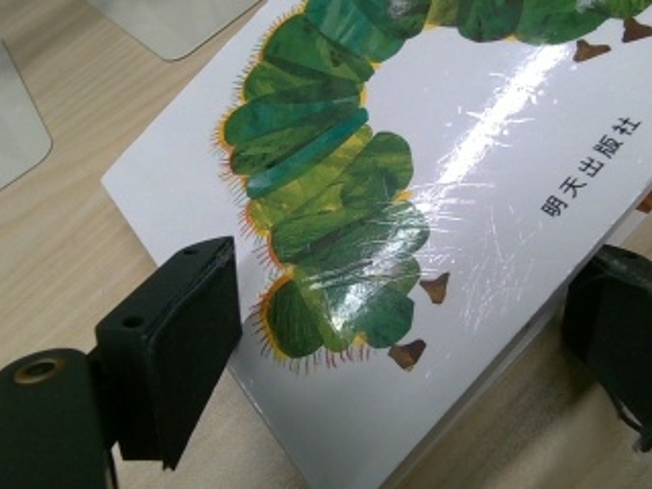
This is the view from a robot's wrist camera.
Say the depth of pixel (x=153, y=76). A rough figure will do. Say it as you would aloud.

twenty-one centimetres

For pixel (x=88, y=428) and the book at (x=504, y=153), which is farther from the camera?

the book at (x=504, y=153)

Camera-to-pixel (x=461, y=398) range? A rough figure will do. Say it as you would aloud.

eight centimetres

Depth-wise, pixel (x=51, y=216) or pixel (x=606, y=298): which comes first?

pixel (x=606, y=298)

Give the depth of pixel (x=494, y=29) relative to the camera. A rough figure will do. Say it as you would aloud.

ten centimetres

What is the distance between the camera and pixel (x=253, y=382)? A rough figure will do. Say it as you would aloud.

nine centimetres

